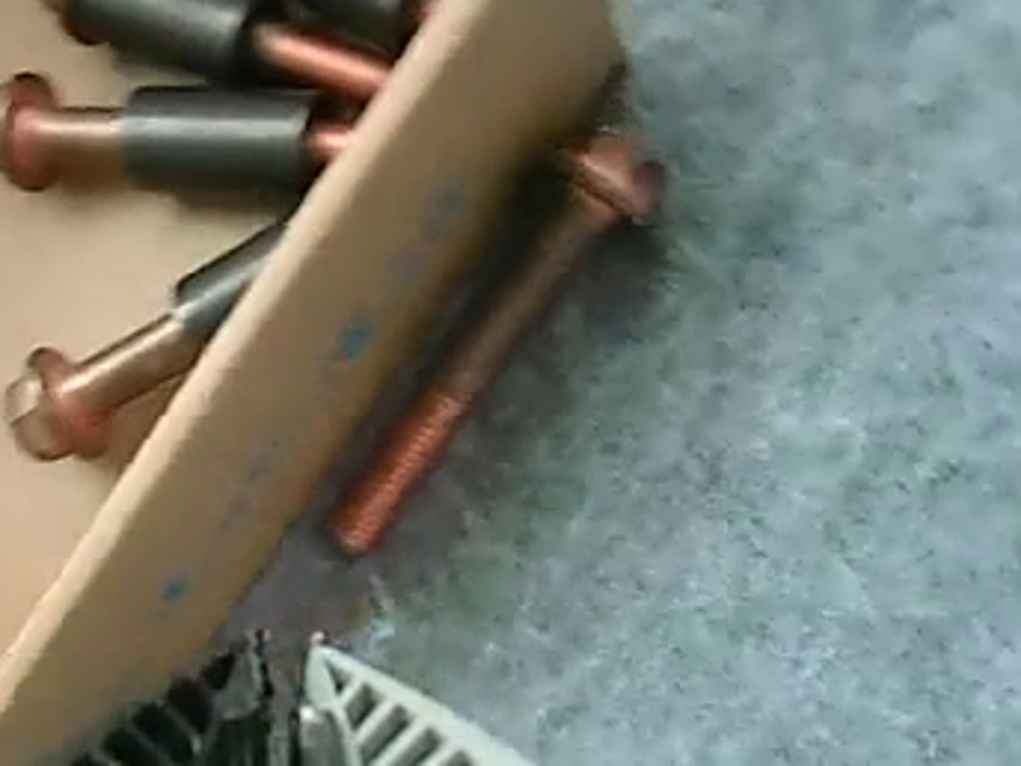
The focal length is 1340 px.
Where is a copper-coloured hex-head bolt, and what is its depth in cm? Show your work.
Position in the image: (615, 182)
Edge pixels: (328, 527), (637, 151)
Size in pixels = sqrt((637 - 328)^2 + (527 - 151)^2) = 487 px
Real size: about 7.4 cm
Distance = focal length * real size / size in pixels = 1340 * 7.4 / 487 = 20.4 cm
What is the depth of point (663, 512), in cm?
20.0
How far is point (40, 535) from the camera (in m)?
0.240
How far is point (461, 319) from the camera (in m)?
0.212
